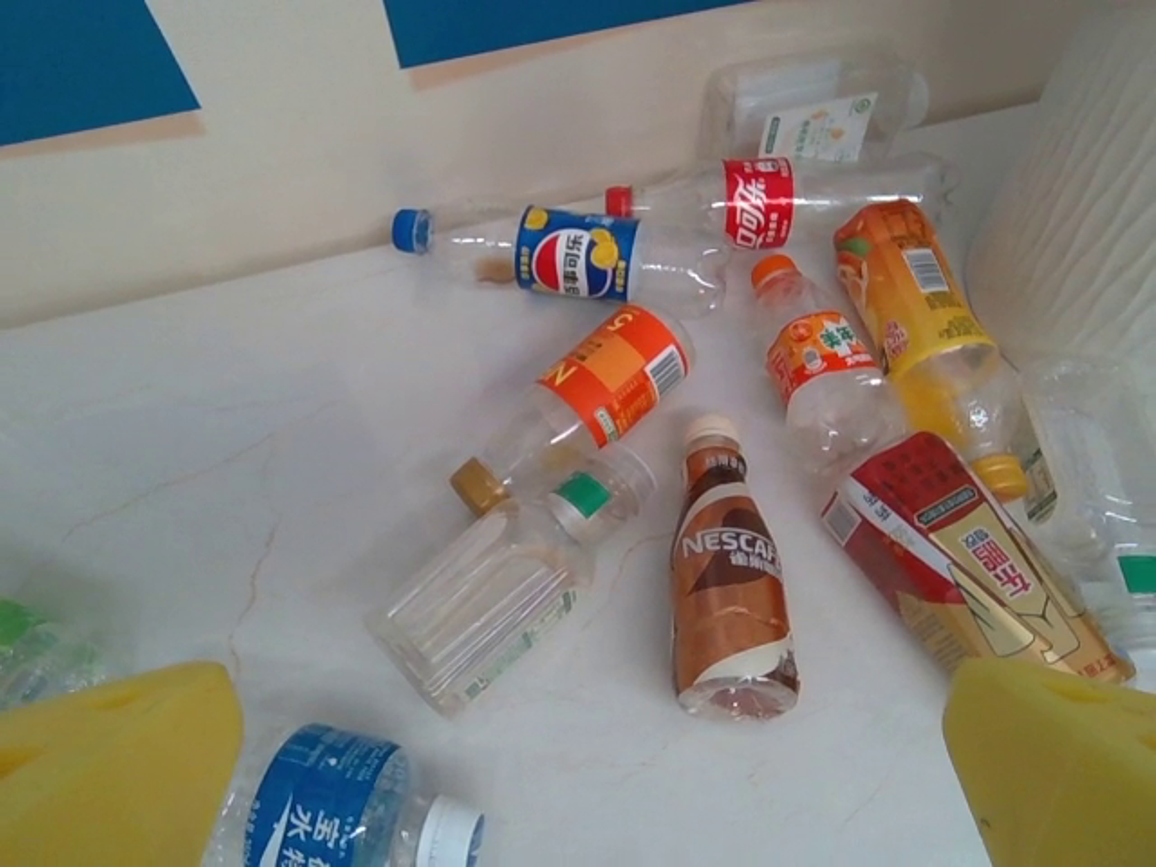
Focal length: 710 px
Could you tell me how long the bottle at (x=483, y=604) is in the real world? About 0.16 m.
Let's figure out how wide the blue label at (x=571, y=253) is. About 0.05 m.
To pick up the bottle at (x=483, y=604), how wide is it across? About 0.06 m.
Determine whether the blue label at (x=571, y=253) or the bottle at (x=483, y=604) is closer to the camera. The bottle.
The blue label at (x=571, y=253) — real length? About 0.07 m.
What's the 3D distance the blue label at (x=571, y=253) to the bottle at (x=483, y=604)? About 0.23 m.
